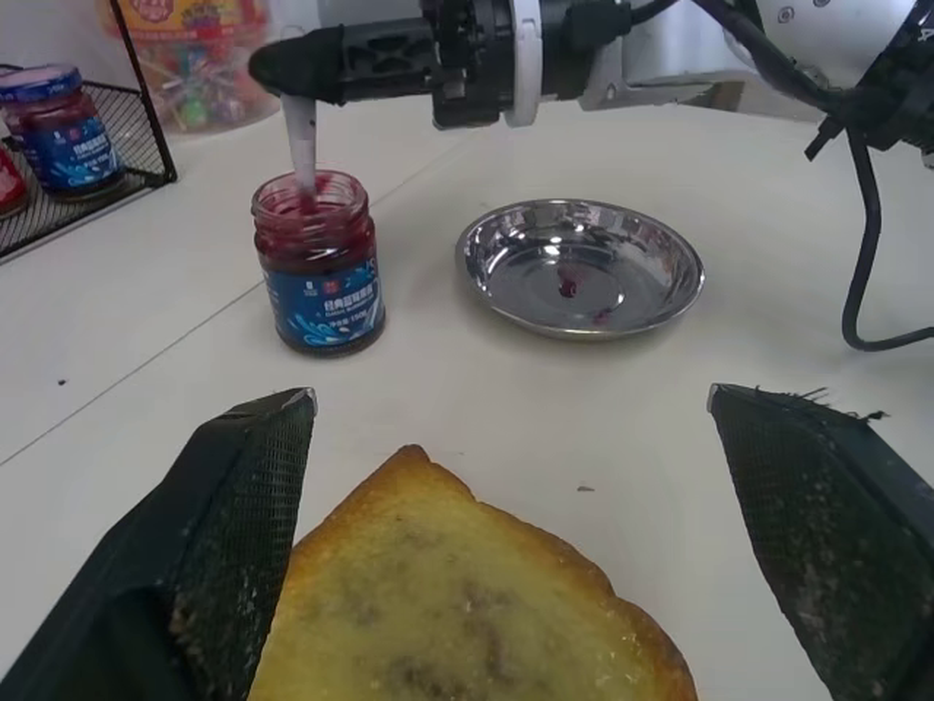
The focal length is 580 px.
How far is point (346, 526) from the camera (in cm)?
20.7
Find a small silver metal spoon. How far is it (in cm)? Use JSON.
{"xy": [304, 145], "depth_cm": 27.0}
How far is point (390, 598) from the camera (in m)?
0.187
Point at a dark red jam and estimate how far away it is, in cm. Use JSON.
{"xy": [304, 218], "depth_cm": 25.2}
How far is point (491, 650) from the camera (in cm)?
17.4
